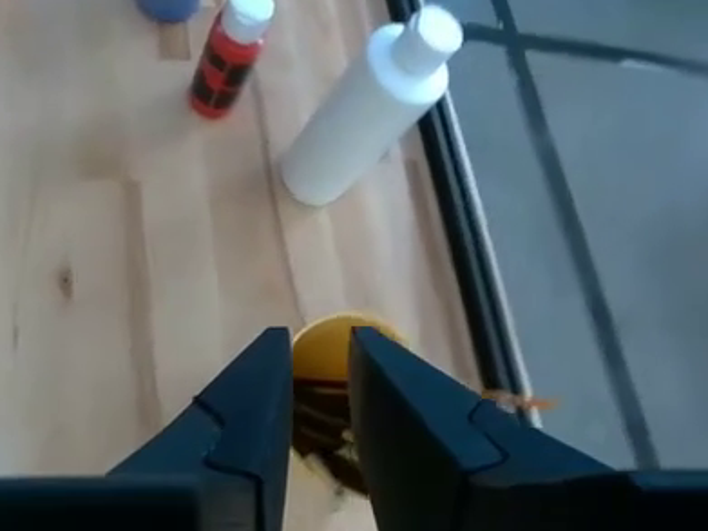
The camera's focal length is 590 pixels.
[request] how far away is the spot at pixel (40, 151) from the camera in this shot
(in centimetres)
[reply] 34.3
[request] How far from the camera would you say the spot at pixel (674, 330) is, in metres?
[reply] 1.834
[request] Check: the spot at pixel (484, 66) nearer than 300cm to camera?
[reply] yes
